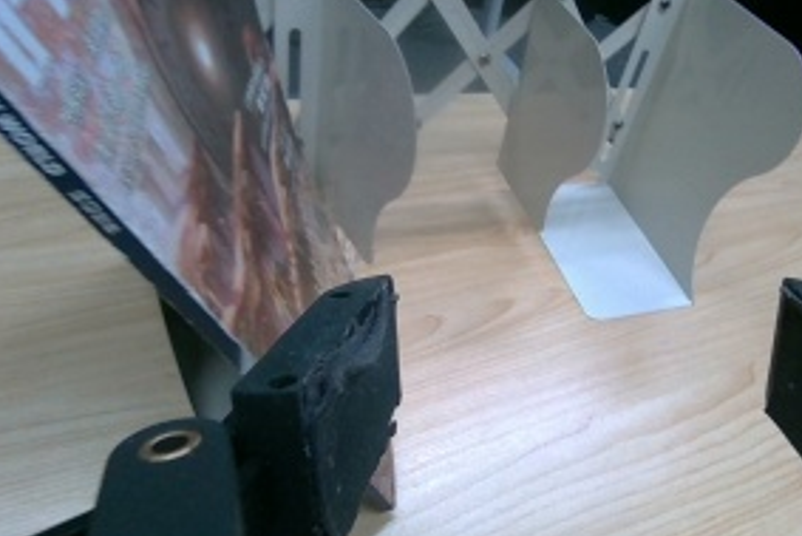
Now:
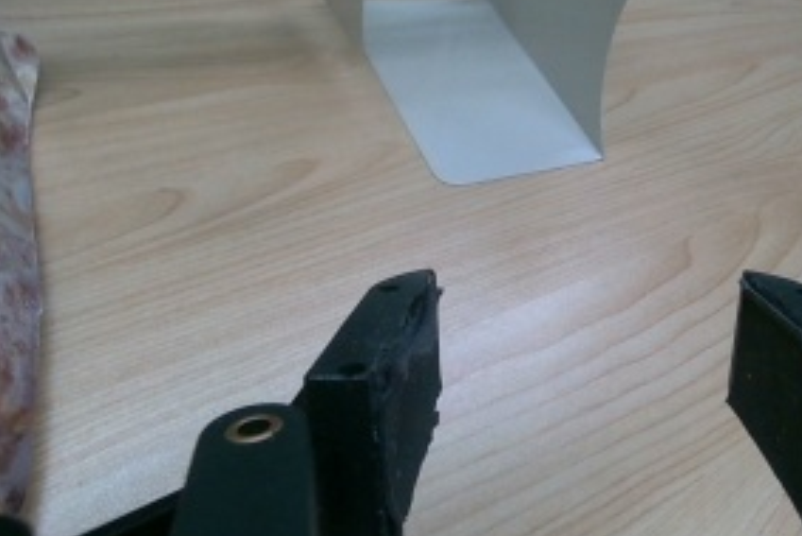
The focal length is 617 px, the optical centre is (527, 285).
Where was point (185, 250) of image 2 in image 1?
[447, 355]
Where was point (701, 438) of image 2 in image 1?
[764, 496]
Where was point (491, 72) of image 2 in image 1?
[615, 239]
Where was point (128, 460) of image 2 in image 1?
[436, 475]
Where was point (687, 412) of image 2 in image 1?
[753, 481]
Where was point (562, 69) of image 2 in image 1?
[665, 241]
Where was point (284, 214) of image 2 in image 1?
[498, 334]
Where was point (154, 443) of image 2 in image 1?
[447, 467]
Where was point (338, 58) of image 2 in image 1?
[518, 228]
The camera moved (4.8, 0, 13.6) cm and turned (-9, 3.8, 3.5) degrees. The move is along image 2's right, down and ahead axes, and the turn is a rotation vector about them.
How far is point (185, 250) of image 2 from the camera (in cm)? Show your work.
Match in image 1: (447, 355)
Lens distortion: small
Corrected for the turn = (447, 355) rotated by (9, -3.8, -3.5) degrees = (407, 264)
Shift in x = 407 - 185 = 222 px
Pixels from centre = 407 - 527 = -120 px
Depth = (focal length * move right - pixels from centre * move ahead) / shift = (617 * 4.8 - (-120) * 13.6) / 222 = (2961.6 - (-1632)) / 222 = 4593.6 / 222 = 20.7 cm
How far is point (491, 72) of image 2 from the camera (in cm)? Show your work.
Match in image 1: (615, 239)
Lens distortion: small
Corrected for the turn = (615, 239) rotated by (9, -3.8, -3.5) degrees = (569, 136)
Shift in x = 569 - 491 = 78 px
Pixels from centre = 569 - 527 = 42 px
Depth = (focal length * move right - pixels from centre * move ahead) / shift = (617 * 4.8 - 42 * 13.6) / 78 = (2961.6 - 571.2) / 78 = 2390.4 / 78 = 30.6 cm
